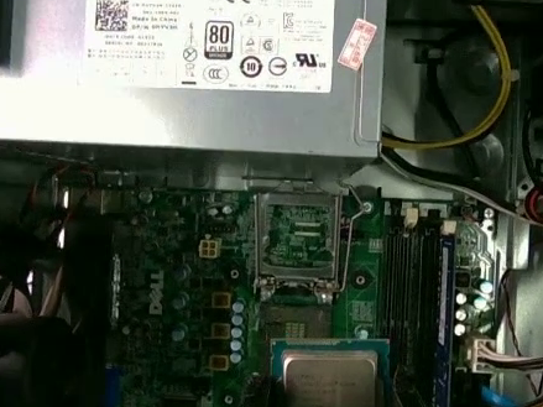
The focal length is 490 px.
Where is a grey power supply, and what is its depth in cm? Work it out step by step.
Position in the image: (181, 22)
Edge pixels: (12, 19), (384, 38)
Size in the image = √((384 − 12)² + (38 − 19)²) = 372 px
Physical size ≈ 11.7 cm
Depth = focal length × physical size ÷ size in the image = 490 × 11.7 ÷ 372 = 15.4 cm
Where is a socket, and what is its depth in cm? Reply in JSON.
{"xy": [297, 238], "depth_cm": 29.2}
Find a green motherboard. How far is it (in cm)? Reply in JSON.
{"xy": [173, 309], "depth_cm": 29.3}
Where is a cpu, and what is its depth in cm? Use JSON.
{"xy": [329, 398], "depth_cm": 15.0}
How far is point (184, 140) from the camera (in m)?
0.15
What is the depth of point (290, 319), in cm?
28.9
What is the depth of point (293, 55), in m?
0.15
